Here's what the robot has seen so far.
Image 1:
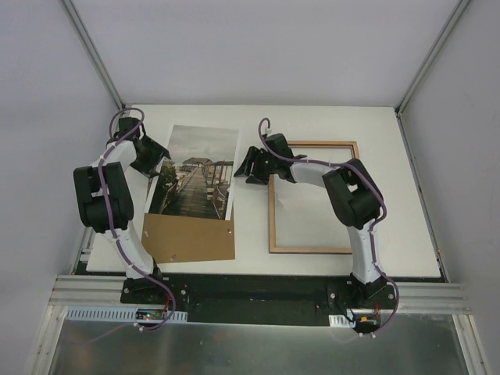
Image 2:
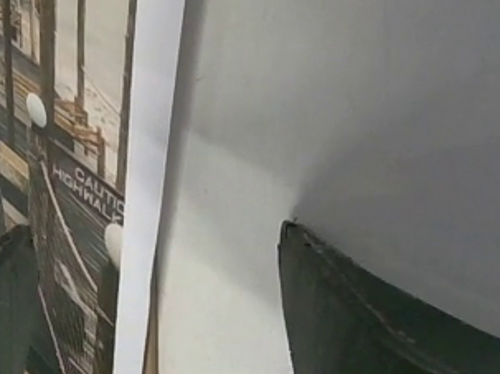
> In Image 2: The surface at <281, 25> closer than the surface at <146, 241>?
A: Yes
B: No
A: Yes
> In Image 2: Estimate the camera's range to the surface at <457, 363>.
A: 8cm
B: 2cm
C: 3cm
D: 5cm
A: 8cm
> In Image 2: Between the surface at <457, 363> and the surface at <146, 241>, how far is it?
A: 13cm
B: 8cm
A: 13cm
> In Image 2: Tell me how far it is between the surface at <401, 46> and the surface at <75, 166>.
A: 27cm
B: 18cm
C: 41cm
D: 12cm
D: 12cm
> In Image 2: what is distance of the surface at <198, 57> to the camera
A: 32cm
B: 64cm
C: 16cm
C: 16cm
